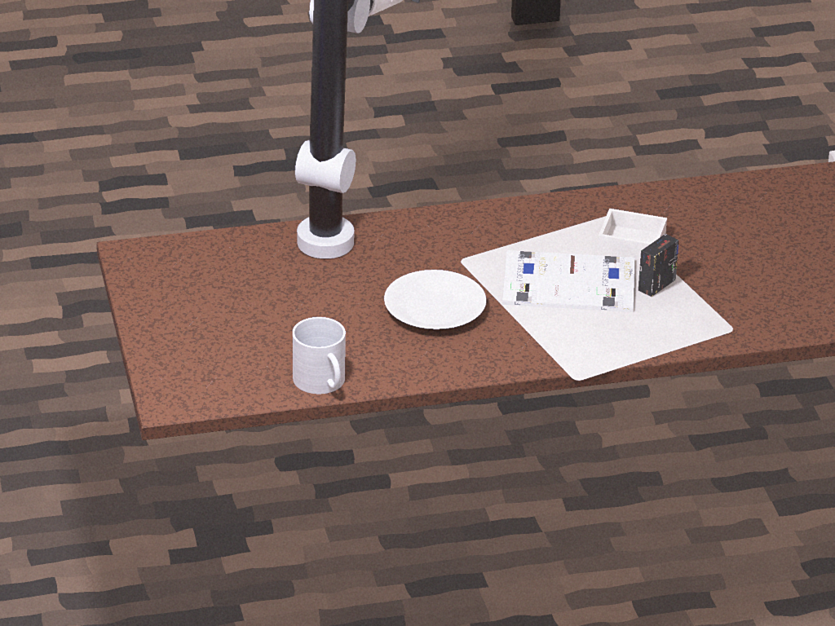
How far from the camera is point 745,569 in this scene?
5.967m

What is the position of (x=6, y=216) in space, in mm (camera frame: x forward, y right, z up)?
(6937, -945, 222)

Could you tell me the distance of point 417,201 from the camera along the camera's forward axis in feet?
23.019

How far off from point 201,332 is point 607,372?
0.715m

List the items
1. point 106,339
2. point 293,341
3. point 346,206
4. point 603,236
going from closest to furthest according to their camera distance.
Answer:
point 293,341 < point 603,236 < point 106,339 < point 346,206

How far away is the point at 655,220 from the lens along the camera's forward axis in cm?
555.7

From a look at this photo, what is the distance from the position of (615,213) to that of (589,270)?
16.6 cm

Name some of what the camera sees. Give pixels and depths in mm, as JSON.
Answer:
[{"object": "plate", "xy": [435, 299], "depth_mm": 5385}, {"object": "tray", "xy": [629, 232], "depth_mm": 5570}]

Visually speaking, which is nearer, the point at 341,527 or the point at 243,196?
the point at 341,527

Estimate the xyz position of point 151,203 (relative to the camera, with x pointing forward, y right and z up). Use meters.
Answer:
(6.991, -0.616, 0.254)

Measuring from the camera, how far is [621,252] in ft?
18.082

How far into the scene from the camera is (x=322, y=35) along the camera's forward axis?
17.265 feet

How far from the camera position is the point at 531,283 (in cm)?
542.1

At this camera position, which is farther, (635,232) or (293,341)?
(635,232)

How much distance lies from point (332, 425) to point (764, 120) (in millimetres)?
1603

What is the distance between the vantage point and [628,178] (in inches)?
279.96

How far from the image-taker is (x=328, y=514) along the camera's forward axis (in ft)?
19.955

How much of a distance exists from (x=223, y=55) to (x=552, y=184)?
0.980 m
